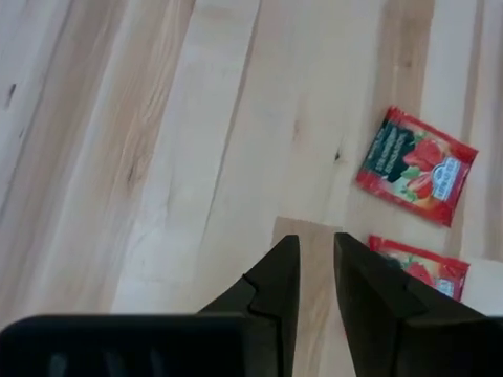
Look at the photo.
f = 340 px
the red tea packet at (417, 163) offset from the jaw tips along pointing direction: 13.7 cm
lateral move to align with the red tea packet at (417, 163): 8.1 cm right
